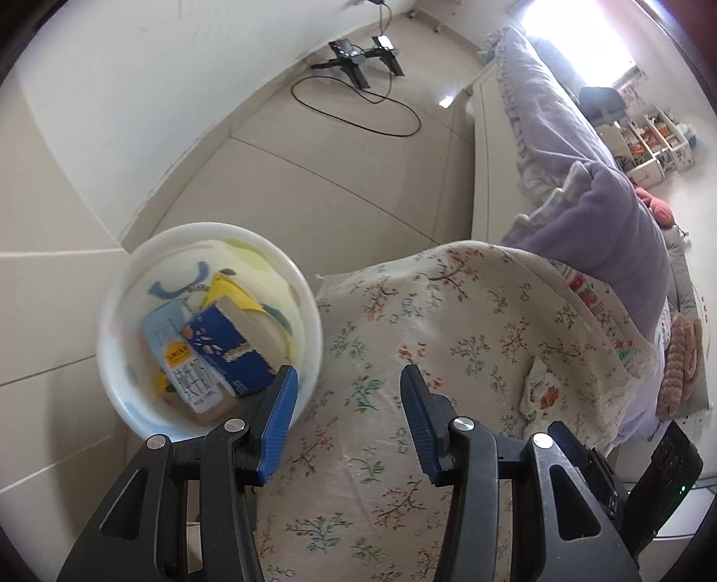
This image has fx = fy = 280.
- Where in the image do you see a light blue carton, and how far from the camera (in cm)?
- column 183, row 367, 22 centimeters
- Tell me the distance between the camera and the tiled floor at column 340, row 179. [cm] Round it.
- 65 centimeters
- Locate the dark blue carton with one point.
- column 224, row 353
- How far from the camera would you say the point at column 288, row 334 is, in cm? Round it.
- 24 centimeters
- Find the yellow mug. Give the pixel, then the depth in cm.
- not in frame
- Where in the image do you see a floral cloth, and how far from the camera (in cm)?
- column 470, row 322, 26 centimeters
